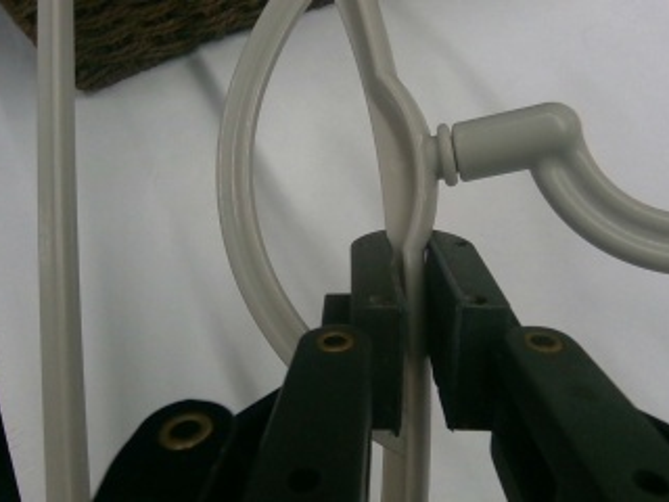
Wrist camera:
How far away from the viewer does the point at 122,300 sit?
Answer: 22.4 cm
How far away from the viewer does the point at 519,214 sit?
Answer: 22.6 cm
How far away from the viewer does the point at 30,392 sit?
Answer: 21.1 cm
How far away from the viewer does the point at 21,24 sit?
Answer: 22.8 cm
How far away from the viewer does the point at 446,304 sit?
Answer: 7.8 cm
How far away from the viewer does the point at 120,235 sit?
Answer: 23.7 cm
